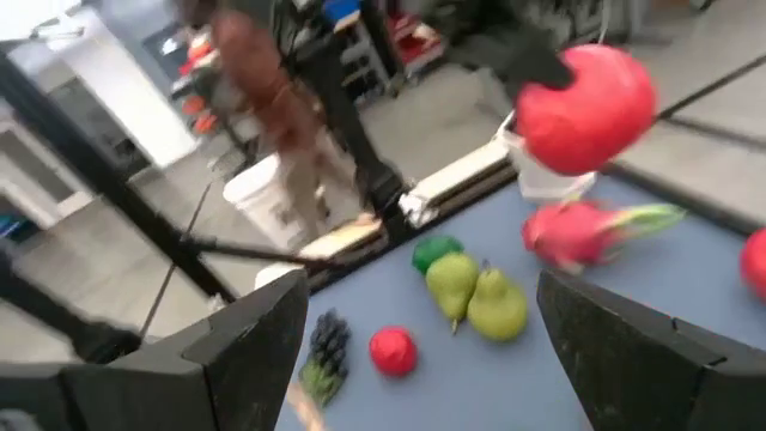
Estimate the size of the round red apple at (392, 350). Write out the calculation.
Actual span ≈ 6.7 cm
Edges: (381, 328), (404, 374)
Span in pixels = √((404 - 381)² + (374 - 328)²) = 51 px
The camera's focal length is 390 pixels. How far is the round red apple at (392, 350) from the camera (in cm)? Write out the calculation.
Depth = focal length × actual span / span in pixels = 390 × 6.7 / 51 = 51.2 cm
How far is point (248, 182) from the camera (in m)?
2.415
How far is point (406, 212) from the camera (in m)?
0.776
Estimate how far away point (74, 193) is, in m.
5.280
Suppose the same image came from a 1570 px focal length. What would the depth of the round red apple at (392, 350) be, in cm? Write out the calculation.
Depth = focal length × actual span / span in pixels = 1570 × 6.7 / 51 = 206.3 cm
